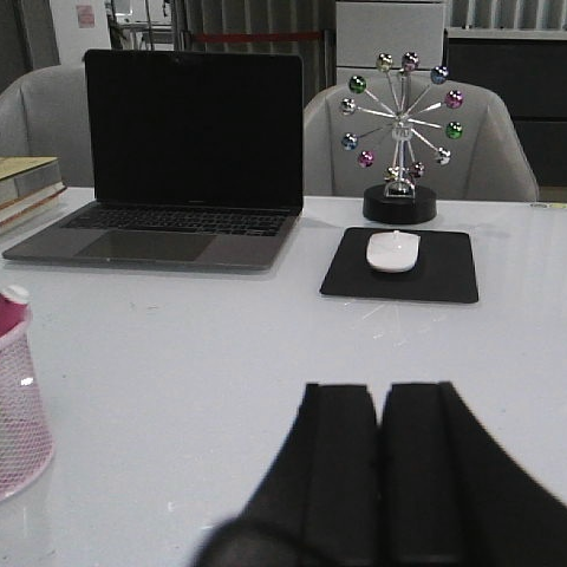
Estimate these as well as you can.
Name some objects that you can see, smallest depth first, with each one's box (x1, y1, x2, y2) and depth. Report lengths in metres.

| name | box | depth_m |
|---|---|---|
| white computer mouse | [366, 230, 421, 273] | 0.648 |
| black mouse pad | [320, 227, 478, 304] | 0.657 |
| colorful ball kinetic sculpture | [339, 52, 463, 224] | 0.796 |
| gray laptop | [4, 50, 304, 269] | 0.816 |
| gray chair | [304, 76, 539, 201] | 0.975 |

